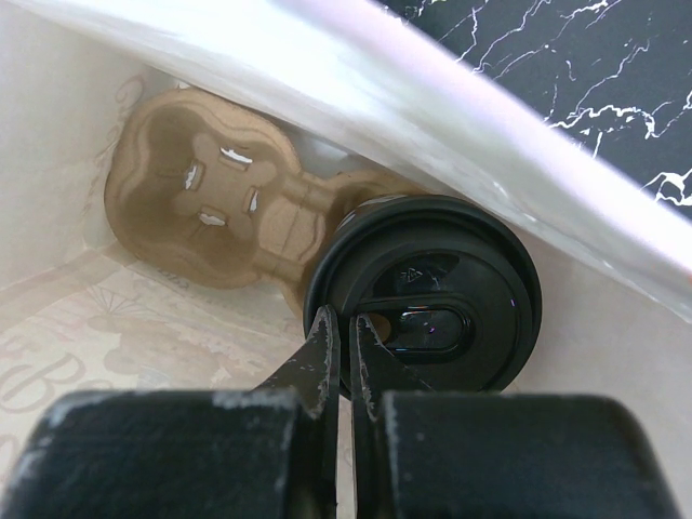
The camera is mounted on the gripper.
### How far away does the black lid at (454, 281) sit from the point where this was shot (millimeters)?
147 mm.

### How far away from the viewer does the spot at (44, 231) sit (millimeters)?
Somewhere near 201 mm.

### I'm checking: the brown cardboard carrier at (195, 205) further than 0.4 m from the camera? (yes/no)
No.

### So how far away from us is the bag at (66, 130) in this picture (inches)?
It's roughly 8 in from the lens.

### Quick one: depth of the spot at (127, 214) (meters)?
Around 0.25 m.

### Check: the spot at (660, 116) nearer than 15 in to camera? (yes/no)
Yes.

